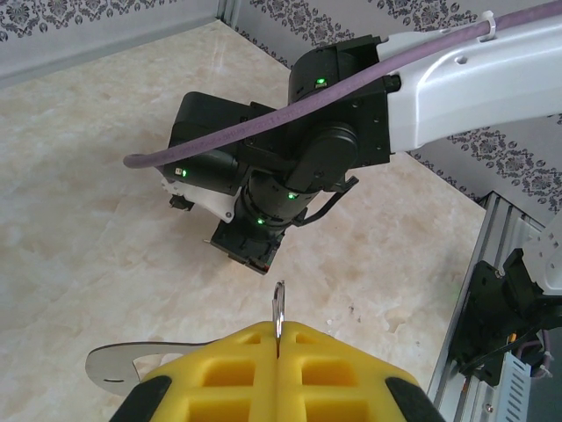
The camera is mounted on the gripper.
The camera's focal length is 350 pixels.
[request] Which is nearer in depth, the spot at pixel column 484, row 196 or the spot at pixel column 314, row 189?
[reply] spot at pixel column 314, row 189
[request] Distance of the spot at pixel column 158, row 208 from the lens, in cm? Just the number.
[reply] 45.5
[request] From where the camera sits, does the spot at pixel column 102, row 181 lie nearer than the spot at pixel column 486, row 275? (Y/N)
[reply] Y.
[request] If I'm looking through this camera, how far away is the spot at pixel column 450, row 334, in cm? Just the number.
[reply] 48.1
[request] distance from camera to the spot at pixel column 25, row 47, in cm? Just the number.
[reply] 52.3
[request] what is distance between the spot at pixel column 314, row 189 and the spot at pixel column 484, row 196
[cm] Just the number.
[reply] 63.2
[request] How far is the spot at pixel column 25, row 47 to the spot at pixel column 158, row 208, in cm? Just the number.
[reply] 34.3
